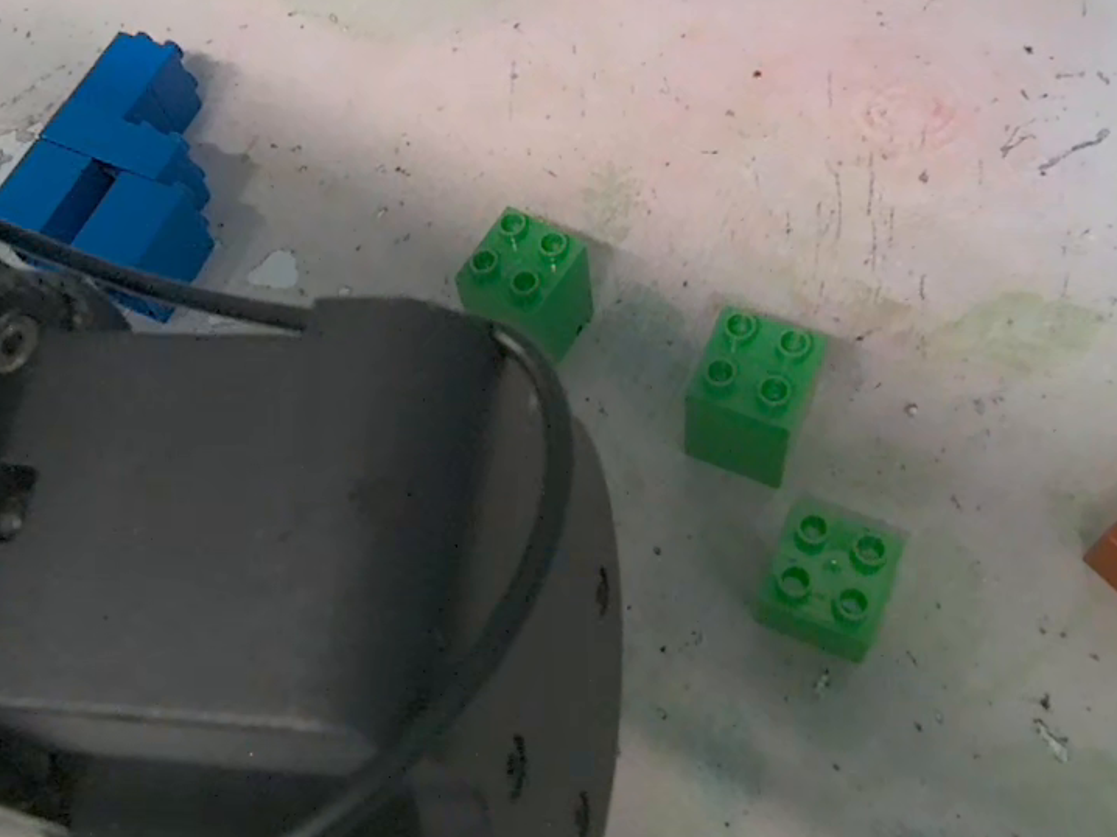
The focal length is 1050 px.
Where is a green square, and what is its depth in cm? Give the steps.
Position in the image: (825, 595)
Opposite edges: (807, 642), (855, 513)
Size in pixels = √((855 − 807)² + (642 − 513)²) = 138 px
Actual size ≈ 3.7 cm
Distance = focal length × actual size ÷ size in pixels = 1050 × 3.7 ÷ 138 = 28.2 cm
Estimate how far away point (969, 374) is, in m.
0.331
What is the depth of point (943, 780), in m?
0.285
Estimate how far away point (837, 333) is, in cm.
34.8
